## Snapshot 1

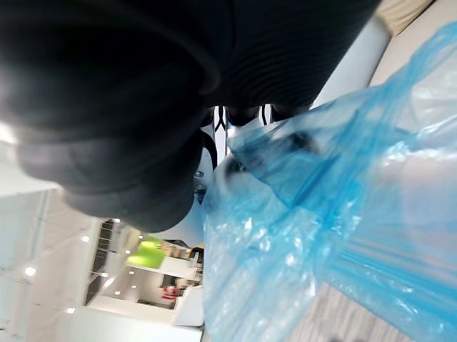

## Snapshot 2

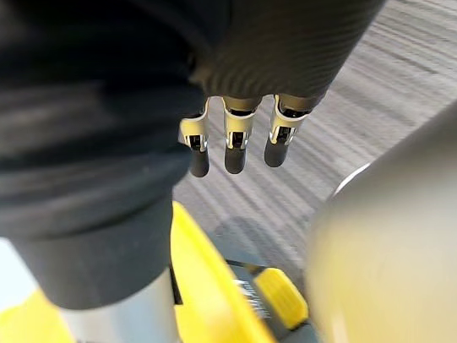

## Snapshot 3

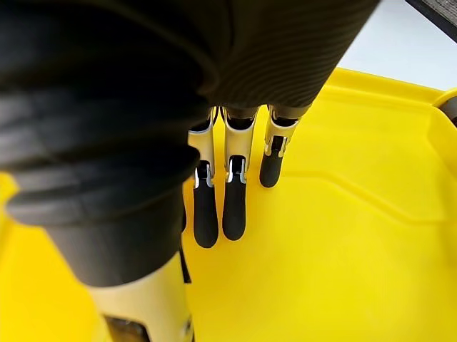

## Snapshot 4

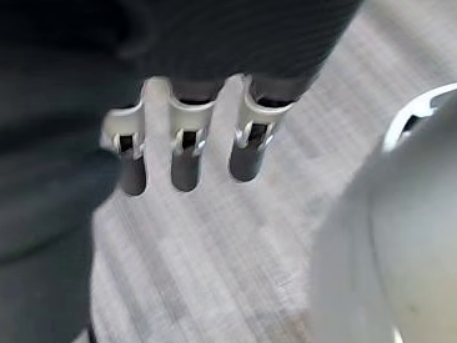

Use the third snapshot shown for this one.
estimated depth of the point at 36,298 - 13.4 centimeters
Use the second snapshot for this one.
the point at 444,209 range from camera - 11.8 centimeters
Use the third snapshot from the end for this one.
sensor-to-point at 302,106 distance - 11.7 centimeters
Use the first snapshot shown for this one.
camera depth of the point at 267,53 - 4.8 centimeters
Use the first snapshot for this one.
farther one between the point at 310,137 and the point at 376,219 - the point at 376,219
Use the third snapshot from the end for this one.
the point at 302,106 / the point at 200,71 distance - 6.9 centimeters
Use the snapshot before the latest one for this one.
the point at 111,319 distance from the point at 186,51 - 7.4 centimeters
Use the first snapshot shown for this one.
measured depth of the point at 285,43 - 4.6 centimeters
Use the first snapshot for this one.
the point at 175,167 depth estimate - 6.0 centimeters
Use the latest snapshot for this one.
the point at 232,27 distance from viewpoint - 6.6 centimeters
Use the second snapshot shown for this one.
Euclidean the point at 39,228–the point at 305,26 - 7.0 centimeters
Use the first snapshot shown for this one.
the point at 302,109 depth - 8.0 centimeters
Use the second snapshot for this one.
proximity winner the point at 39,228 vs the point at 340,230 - the point at 39,228
